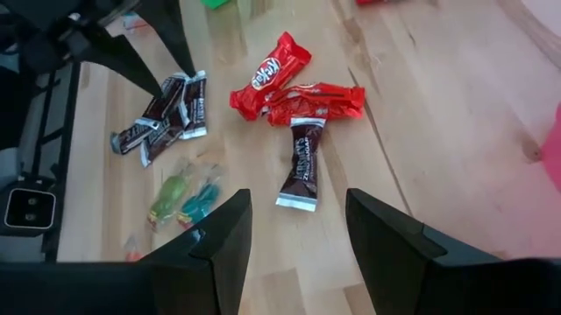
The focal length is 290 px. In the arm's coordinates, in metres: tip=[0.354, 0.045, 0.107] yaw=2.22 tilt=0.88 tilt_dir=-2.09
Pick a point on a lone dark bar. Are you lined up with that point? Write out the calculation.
Lone dark bar: at (302, 162)
Where the gripper would land if lowered vertically: (360, 239)
Error right in the picture ≈ -0.034 m
Error up in the picture ≈ 0.059 m
Picture right, in the arm's axes = (cos(yaw), sin(yaw)) = (cos(2.22), sin(2.22)) = (-0.605, 0.797)
Picture up, in the arm's axes = (-sin(yaw), cos(yaw)) = (-0.797, -0.605)
Move = error right · picture right + error up · picture up = -0.034 · (-0.605, 0.797) + 0.059 · (-0.797, -0.605) = (-0.026, -0.063) m
Goal = tip + move = (0.354, 0.045) + (-0.026, -0.063) = (0.328, -0.018) m
Distance to move = √((-0.026)² + (-0.063)²) = 0.068 m
Lined up (within 0.02 m)? 0.068 ≥ 0.02, so no
